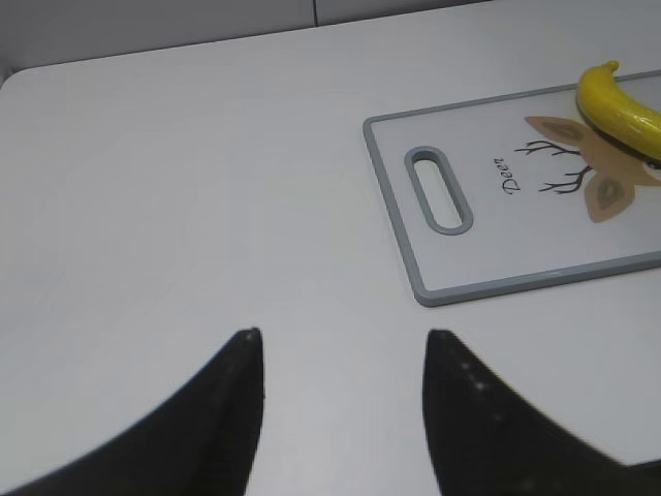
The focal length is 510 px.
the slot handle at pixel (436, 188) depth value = 46.2 cm.
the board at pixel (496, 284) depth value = 38.8 cm.
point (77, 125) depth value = 56.0 cm.
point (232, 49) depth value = 63.7 cm.
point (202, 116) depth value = 55.5 cm.
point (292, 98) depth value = 56.3 cm.
